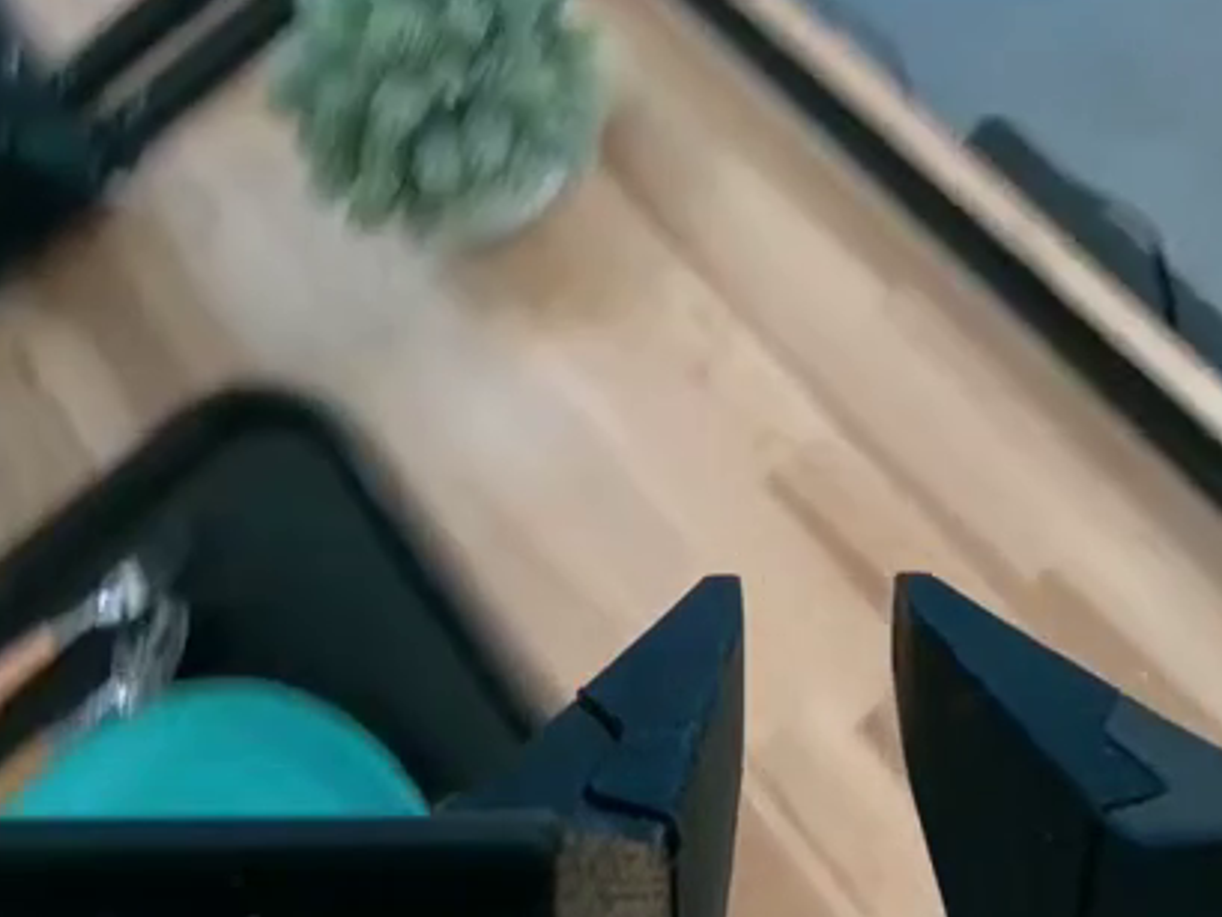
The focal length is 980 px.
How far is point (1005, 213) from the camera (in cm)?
46.8
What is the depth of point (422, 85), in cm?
40.3
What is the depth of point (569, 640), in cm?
46.0
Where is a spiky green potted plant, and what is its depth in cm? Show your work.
Location: (434, 67)
Edge pixels: (284, 44), (604, 104)
Size in the image = sqrt((604 - 284)^2 + (104 - 44)^2) = 326 px
Real size: about 13.9 cm
Distance from the camera = focal length * real size / size in the image = 980 * 13.9 / 326 = 41.8 cm
